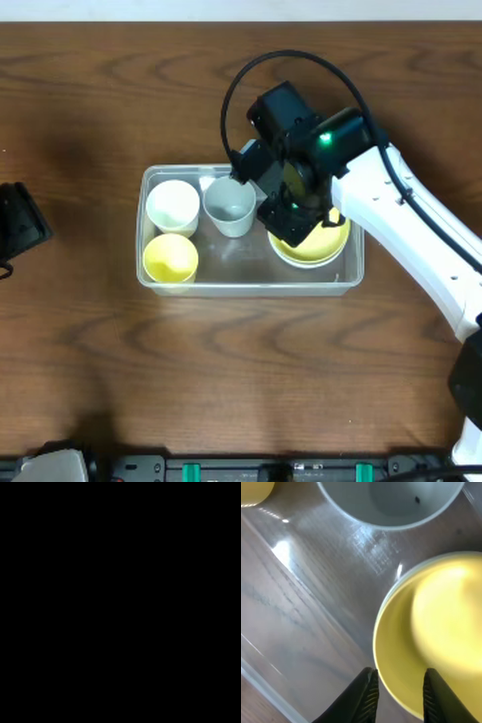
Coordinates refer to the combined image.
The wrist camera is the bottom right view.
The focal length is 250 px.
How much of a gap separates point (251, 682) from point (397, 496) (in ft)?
0.771

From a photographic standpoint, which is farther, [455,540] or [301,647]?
[301,647]

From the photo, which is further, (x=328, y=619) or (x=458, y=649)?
(x=328, y=619)

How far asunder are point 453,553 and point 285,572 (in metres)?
0.150

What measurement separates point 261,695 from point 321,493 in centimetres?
21.3

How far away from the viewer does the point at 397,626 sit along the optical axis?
0.655 ft

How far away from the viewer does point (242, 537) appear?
0.231 metres

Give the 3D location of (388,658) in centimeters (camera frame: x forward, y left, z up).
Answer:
(18.5, -2.0, -4.2)

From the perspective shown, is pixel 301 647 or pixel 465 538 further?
pixel 301 647

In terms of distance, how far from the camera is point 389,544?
0.682ft

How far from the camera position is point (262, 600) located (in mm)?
246

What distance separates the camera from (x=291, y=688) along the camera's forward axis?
10.65 inches

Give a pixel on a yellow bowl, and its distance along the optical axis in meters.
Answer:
(472, 640), 0.201 meters

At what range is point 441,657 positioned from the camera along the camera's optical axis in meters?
0.211

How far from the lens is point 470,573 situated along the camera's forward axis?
7.24 inches

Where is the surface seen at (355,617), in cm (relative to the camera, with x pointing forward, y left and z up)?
(23.4, 0.5, -1.4)

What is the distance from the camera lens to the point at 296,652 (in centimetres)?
25.7

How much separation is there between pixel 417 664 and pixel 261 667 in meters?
0.161
